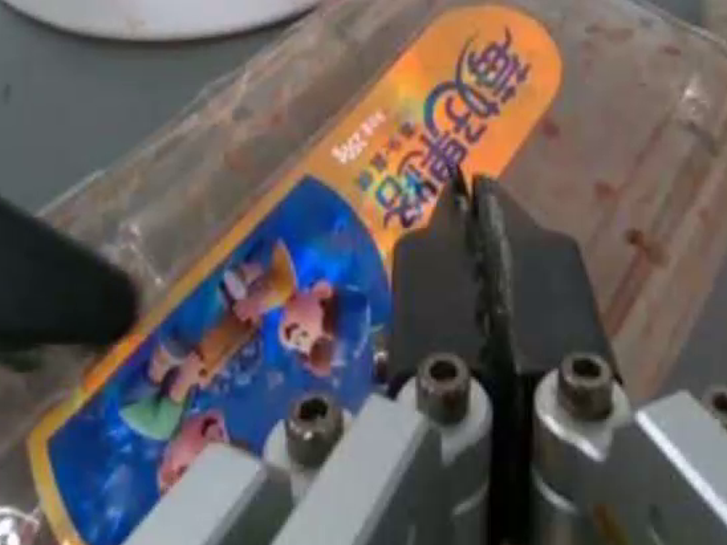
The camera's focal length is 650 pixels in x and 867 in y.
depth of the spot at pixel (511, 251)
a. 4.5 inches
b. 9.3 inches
a.
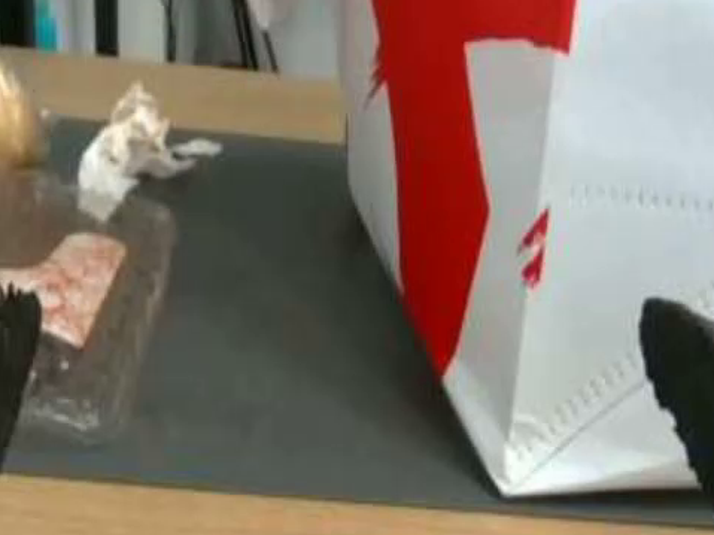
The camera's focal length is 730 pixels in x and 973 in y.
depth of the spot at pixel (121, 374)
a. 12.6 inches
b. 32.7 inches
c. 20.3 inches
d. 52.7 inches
a.
